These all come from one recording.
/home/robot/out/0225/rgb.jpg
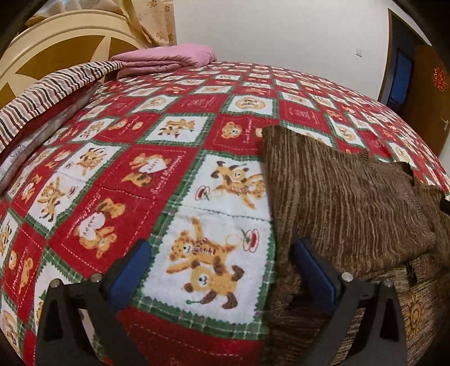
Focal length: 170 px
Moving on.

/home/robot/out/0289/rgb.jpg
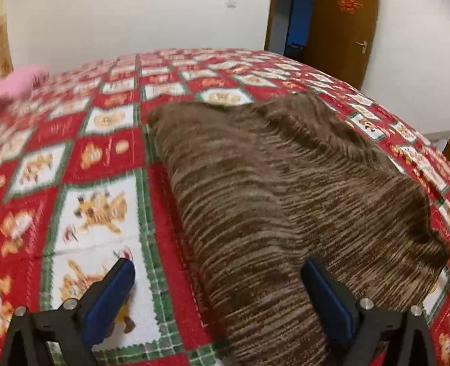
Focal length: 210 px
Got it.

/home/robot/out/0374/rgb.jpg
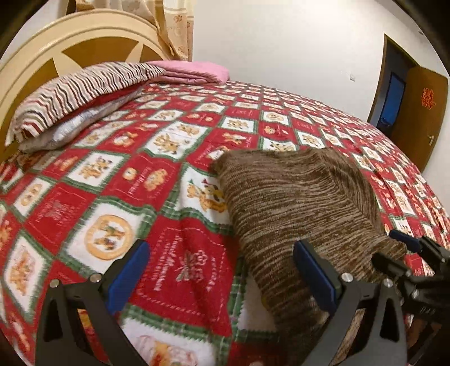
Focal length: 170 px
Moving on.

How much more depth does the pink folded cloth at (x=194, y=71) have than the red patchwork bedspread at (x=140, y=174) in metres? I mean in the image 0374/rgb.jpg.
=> Something like 0.542 meters.
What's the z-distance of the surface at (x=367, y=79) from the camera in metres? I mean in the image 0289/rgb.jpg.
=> About 1.662 meters from the camera.
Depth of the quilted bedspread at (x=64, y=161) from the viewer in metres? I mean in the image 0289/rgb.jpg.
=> It's roughly 0.181 meters from the lens.
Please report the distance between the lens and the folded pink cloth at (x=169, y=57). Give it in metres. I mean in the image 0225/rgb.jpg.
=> Around 0.554 meters.
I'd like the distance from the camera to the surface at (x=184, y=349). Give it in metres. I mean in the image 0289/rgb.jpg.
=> Roughly 0.083 meters from the viewpoint.
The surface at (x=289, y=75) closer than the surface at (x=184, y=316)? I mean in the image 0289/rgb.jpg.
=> Nope.
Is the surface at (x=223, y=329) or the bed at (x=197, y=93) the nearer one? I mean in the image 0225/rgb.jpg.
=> The surface at (x=223, y=329).
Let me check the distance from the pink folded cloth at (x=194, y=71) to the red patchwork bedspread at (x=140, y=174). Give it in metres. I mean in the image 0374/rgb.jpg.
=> Roughly 0.816 meters.
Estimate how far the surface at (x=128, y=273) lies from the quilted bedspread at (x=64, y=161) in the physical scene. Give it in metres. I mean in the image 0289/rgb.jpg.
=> They're about 0.171 meters apart.
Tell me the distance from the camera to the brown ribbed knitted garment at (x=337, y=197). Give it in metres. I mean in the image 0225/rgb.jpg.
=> Maybe 0.117 meters.
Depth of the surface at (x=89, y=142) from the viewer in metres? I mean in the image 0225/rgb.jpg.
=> About 0.200 meters.
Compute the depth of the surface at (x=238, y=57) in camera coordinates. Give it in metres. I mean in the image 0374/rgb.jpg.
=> 1.475 meters or so.
